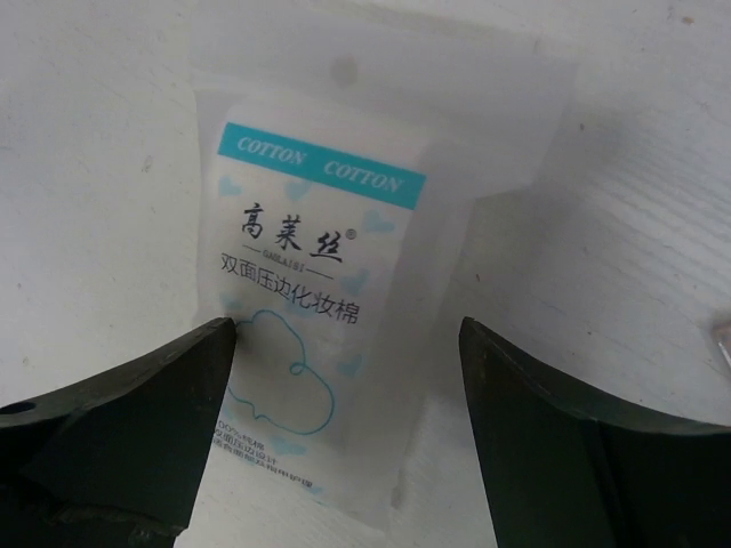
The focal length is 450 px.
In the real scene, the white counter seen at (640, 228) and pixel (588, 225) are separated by 1.4cm, point to point.
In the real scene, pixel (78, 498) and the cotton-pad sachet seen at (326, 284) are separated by 7.0cm, point to point.
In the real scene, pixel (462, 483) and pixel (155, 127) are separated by 18.8cm, point to point.
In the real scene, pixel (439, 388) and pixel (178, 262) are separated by 12.3cm, point to point.
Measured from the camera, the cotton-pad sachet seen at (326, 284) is 12.1cm away.
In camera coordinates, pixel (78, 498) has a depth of 6.9cm.
